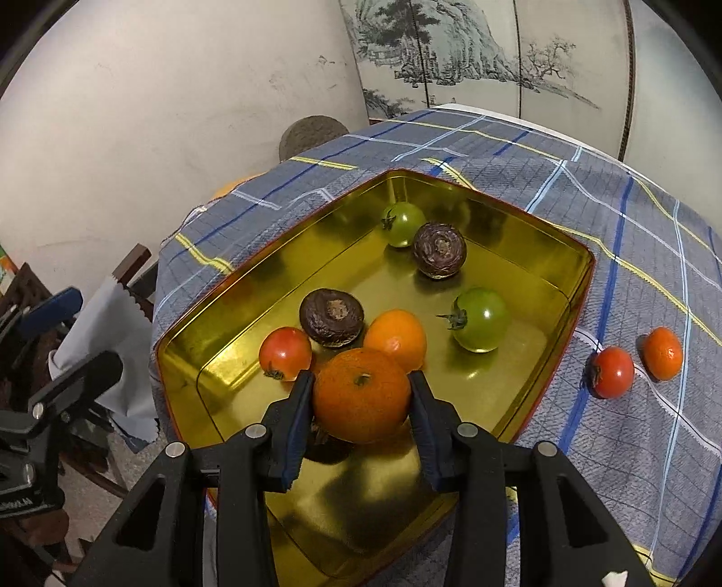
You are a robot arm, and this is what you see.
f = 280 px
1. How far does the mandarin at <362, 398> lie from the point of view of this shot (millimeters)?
95 mm
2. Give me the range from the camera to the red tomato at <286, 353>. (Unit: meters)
0.150 m
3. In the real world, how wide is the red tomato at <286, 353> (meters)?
0.032 m
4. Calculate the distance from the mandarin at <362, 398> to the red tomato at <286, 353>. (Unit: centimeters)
6.9 cm
